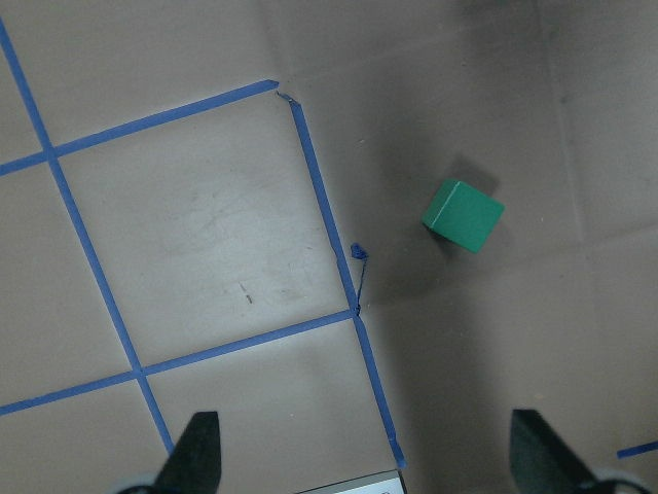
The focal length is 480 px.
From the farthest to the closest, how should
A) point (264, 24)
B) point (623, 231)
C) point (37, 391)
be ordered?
point (37, 391), point (623, 231), point (264, 24)

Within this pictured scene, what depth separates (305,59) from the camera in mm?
439

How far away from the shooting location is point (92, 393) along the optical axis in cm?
50.7

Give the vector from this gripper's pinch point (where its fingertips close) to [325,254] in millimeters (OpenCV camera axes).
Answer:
(-19, -52, 317)

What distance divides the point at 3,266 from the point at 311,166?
326 mm

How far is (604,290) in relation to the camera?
1.594 feet

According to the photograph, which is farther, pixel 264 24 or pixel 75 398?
pixel 75 398

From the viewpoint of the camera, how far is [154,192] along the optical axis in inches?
18.27

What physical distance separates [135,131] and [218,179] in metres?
0.089

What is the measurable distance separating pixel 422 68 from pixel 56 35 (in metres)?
0.337

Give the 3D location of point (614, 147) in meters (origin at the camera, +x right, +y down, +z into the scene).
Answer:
(0.271, -0.097, 0.456)

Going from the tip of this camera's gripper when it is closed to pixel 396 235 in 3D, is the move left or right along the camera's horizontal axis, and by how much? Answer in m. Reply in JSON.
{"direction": "right", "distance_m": 0.052}

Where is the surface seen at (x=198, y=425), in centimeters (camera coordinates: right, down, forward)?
(-3.7, 5.0, 13.5)

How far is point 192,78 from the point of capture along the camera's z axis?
442mm

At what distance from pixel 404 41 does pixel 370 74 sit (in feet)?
0.138

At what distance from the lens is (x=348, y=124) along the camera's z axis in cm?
45.1

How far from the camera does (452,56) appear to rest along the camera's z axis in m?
0.439

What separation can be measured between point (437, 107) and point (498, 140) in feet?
0.218

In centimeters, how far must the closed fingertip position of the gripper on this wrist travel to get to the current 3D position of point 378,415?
37.6

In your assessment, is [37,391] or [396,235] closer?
[396,235]

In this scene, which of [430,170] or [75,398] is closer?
[430,170]

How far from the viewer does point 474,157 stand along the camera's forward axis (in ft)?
1.503

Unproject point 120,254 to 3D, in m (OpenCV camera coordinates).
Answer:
(-0.211, 0.006, 0.476)

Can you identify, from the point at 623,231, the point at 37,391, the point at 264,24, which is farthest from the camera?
the point at 37,391

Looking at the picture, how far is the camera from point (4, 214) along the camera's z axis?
18.40 inches

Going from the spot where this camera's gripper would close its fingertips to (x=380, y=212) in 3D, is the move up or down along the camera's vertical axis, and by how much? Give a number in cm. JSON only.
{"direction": "up", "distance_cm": 9.3}

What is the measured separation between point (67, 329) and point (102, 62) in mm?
269
